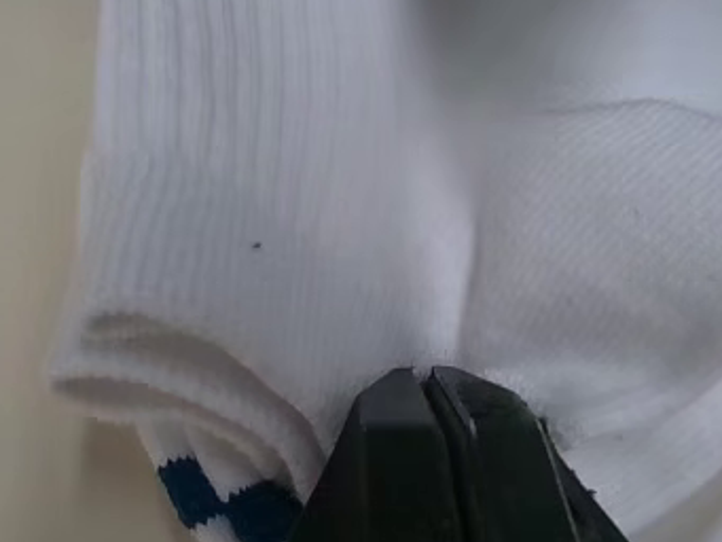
the depth at the point at (549, 28)?
[1] 0.23 m
[2] 0.05 m
[3] 0.02 m
[4] 0.11 m

[4] 0.11 m

the depth at the point at (458, 394)?
[1] 0.20 m
[2] 0.13 m
[3] 0.08 m
[4] 0.30 m

[3] 0.08 m

the depth at the point at (458, 494)?
[1] 0.07 m
[2] 0.01 m
[3] 0.03 m
[4] 0.02 m

[1] 0.07 m

the depth at the point at (663, 123)?
[1] 0.10 m
[2] 0.14 m

[1] 0.10 m

the depth at the point at (494, 399)?
[1] 0.08 m
[2] 0.05 m

[1] 0.08 m

the depth at the point at (155, 11)?
[1] 0.05 m
[2] 0.10 m

[2] 0.10 m

So how far away from us is the point at (399, 164) in this picture?
[1] 0.10 m
[2] 0.19 m

[1] 0.10 m

Measure the point at (494, 399) to the point at (155, 11), straight line.
[1] 0.06 m
[2] 0.18 m
[3] 0.10 m

[1] 0.06 m

